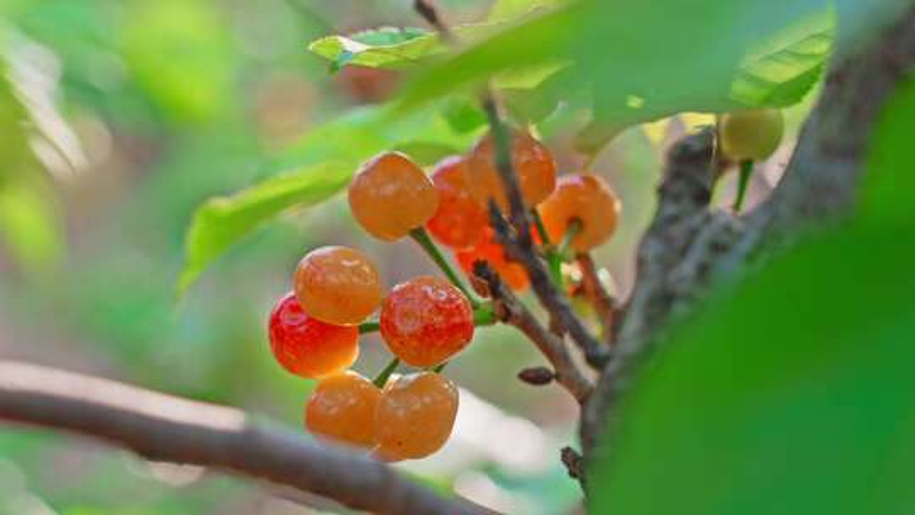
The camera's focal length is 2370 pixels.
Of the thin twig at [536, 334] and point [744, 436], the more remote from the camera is the thin twig at [536, 334].
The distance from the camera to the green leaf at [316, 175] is 46.6 cm.
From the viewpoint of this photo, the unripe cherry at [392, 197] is 41.8 cm away.
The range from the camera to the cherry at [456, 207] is 44.4 cm.
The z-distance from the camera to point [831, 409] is 26.8 cm.
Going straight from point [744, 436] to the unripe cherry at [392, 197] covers 16.3 cm.
